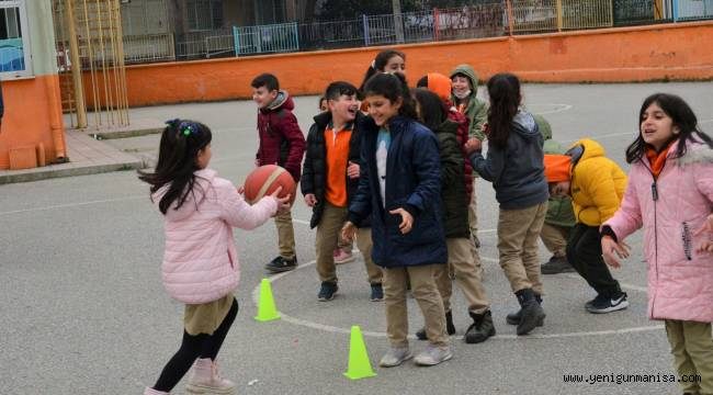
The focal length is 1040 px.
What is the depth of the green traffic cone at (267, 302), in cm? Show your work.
Edges: (263, 278), (274, 320)
True span: about 31.3 cm
Apparent span = sqrt((274 - 263)^2 + (320 - 278)^2) = 43 px
Depth = focal length * true span / apparent span = 1040 * 31.3 / 43 = 757.0 cm
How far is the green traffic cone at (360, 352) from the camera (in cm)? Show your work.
Edges: (352, 326), (368, 377)
True span: about 31.6 cm
Apparent span = sqrt((368 - 352)^2 + (377 - 326)^2) = 53 px
Depth = focal length * true span / apparent span = 1040 * 31.6 / 53 = 620.1 cm
